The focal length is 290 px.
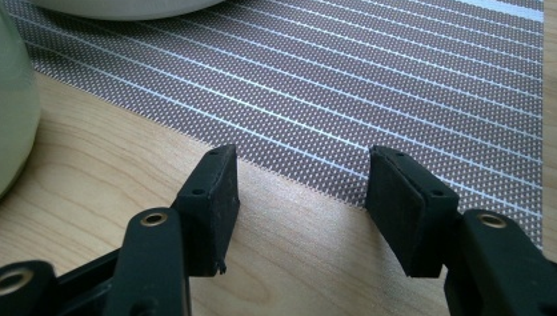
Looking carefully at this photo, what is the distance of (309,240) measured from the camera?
0.334 feet

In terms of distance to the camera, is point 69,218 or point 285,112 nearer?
point 69,218

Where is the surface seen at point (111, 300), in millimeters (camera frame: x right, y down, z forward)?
(-27, 23, 46)

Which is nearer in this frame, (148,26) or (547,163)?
(547,163)

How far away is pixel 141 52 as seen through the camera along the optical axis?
148mm

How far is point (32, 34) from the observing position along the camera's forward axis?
0.153 meters

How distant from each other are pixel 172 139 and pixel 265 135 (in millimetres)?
39

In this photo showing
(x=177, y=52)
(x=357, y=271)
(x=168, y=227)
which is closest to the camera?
(x=168, y=227)

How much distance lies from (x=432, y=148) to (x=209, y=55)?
0.114m

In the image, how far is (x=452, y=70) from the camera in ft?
0.475

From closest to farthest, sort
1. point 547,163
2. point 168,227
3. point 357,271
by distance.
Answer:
1. point 168,227
2. point 357,271
3. point 547,163

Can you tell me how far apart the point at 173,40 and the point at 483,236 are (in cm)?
15.6

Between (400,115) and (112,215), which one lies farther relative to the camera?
(400,115)

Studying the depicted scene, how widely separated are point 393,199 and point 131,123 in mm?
110

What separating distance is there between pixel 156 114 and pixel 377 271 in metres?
0.109

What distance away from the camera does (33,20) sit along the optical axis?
0.158 m

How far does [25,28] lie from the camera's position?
155 mm

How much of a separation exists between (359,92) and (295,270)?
0.280 ft

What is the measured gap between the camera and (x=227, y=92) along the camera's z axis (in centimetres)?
13.5

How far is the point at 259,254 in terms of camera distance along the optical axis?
0.099 metres

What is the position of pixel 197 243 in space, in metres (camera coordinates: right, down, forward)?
(-0.020, 0.021, 0.071)

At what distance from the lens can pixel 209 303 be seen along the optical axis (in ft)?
0.300

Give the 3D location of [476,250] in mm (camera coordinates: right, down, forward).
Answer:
(40, 18, 57)
